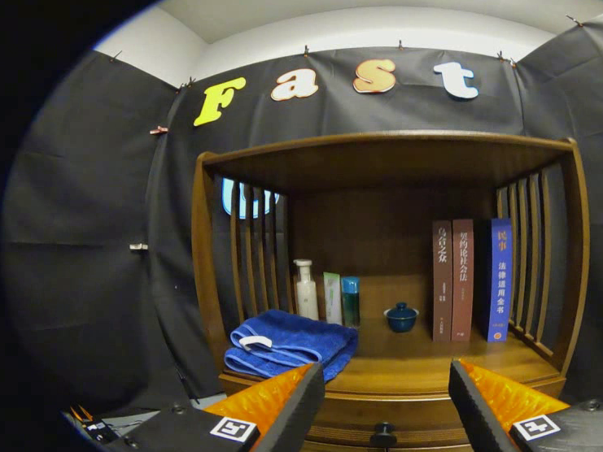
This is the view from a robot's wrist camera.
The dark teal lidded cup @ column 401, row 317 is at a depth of 18.5 inches.
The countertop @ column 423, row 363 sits 13.1 inches from the camera.
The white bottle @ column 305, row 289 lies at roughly 22.1 inches from the camera.
